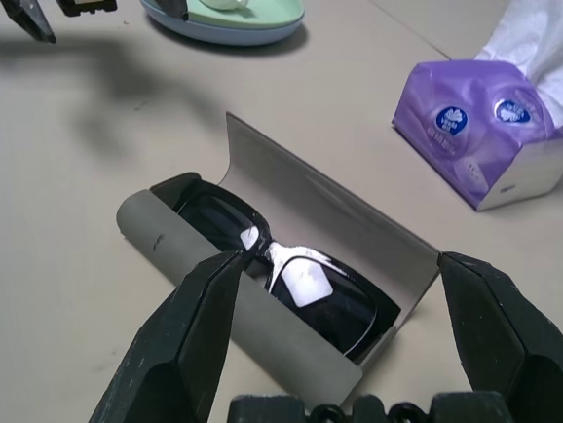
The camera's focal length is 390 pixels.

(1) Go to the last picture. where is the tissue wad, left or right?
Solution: right
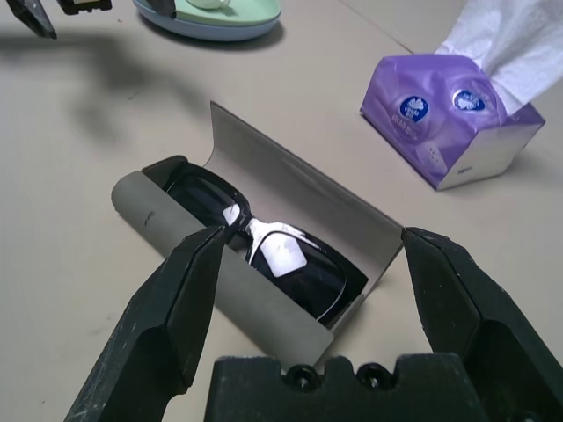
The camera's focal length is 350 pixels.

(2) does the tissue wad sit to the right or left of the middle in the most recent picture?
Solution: right
